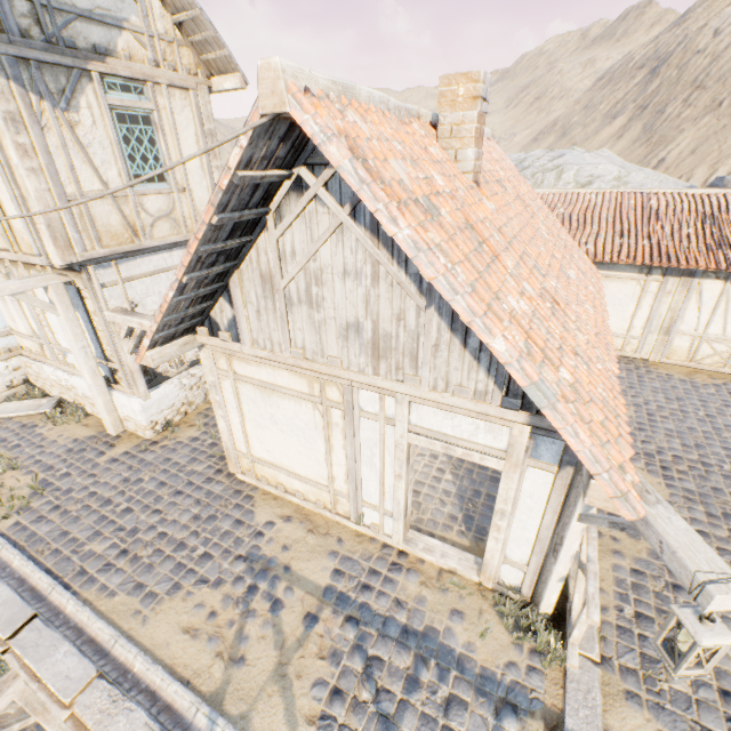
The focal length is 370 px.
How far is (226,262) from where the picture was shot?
4.51 metres

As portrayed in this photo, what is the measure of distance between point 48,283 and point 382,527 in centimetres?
745

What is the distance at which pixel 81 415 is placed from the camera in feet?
29.4

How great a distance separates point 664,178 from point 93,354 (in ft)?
108

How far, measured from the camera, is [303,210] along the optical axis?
3955 mm

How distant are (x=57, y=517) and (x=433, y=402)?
23.1ft

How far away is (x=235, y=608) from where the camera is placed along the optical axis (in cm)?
512

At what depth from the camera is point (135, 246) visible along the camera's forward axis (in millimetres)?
7258

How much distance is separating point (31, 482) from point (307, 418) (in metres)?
5.76

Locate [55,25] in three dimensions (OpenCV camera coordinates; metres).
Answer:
(-4.79, -5.25, 5.65)

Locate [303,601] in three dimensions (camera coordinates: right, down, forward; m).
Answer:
(-0.88, 3.34, 5.18)

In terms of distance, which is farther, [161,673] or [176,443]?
[176,443]

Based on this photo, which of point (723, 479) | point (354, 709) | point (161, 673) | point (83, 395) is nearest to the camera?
point (354, 709)

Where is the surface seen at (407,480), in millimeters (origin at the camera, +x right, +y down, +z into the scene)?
(596, 1641, 5227)

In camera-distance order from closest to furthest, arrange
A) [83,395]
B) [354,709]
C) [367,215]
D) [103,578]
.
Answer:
[367,215]
[354,709]
[103,578]
[83,395]

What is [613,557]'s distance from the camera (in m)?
5.66

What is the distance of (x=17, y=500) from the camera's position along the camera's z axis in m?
6.87

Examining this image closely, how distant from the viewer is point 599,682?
4.26 m

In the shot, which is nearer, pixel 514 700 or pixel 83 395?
pixel 514 700

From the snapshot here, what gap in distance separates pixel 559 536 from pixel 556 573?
57 centimetres

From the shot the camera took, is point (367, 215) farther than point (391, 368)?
No

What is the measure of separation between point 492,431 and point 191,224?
787cm

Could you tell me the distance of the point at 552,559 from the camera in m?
4.45
